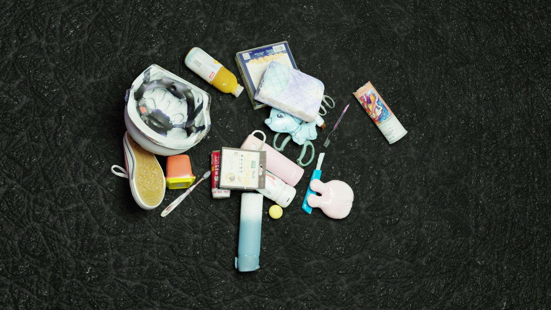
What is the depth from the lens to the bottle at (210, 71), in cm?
118.4
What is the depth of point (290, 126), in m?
1.20
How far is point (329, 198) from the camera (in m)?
1.20
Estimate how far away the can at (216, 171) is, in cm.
113.7
